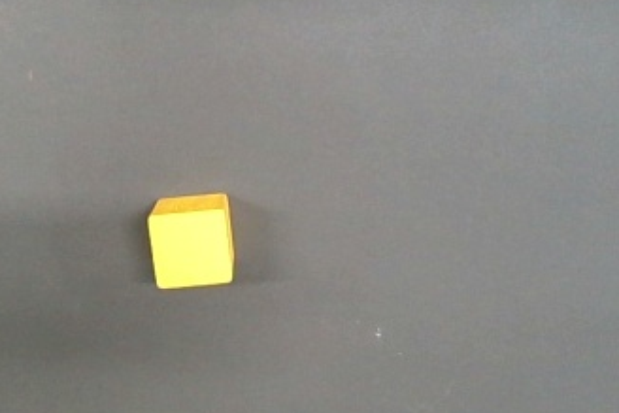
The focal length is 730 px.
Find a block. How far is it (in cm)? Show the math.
Position in the image: (191, 225)
Edge pixels: (187, 197), (195, 286)
Apparent span = sqrt((195 - 187)^2 + (286 - 197)^2) = 89 px
Physical span ≈ 6.1 cm
Distance from the camera = focal length * physical span / apparent span = 730 * 6.1 / 89 = 50.0 cm
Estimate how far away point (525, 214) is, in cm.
51.1
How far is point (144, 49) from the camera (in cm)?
50.3
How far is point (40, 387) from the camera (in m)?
0.562
